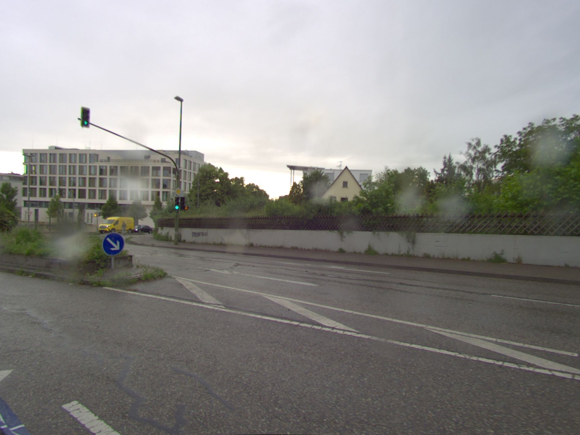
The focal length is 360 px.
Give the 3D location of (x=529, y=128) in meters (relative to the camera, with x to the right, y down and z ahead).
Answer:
(28.98, -10.51, 45.12)

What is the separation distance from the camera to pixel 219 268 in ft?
39.5

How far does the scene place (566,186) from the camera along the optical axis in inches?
491

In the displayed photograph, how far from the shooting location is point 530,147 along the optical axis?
44089 mm

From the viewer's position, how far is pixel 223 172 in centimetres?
5925

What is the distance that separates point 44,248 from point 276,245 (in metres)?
10.7

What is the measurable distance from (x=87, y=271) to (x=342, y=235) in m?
10.7

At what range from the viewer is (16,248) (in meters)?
11.4

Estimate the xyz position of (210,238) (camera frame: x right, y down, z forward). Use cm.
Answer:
(-520, 133, 2329)

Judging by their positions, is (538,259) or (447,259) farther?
(447,259)

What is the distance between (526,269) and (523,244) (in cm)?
149

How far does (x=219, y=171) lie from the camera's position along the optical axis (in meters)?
60.6

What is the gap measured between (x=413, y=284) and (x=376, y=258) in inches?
66.8

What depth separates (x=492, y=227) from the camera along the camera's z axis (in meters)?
12.8

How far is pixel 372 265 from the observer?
12874mm

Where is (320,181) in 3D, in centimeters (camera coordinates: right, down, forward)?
(630, -735, 7669)

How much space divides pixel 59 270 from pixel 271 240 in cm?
1127

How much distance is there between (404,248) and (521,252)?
154 inches

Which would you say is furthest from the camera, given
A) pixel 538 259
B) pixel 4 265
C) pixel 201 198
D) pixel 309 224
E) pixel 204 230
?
pixel 201 198

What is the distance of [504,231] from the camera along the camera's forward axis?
1256 centimetres

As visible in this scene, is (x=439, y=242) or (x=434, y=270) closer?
(x=434, y=270)

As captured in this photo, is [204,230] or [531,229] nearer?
[531,229]

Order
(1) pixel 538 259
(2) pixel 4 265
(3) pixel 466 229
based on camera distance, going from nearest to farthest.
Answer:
(2) pixel 4 265
(1) pixel 538 259
(3) pixel 466 229
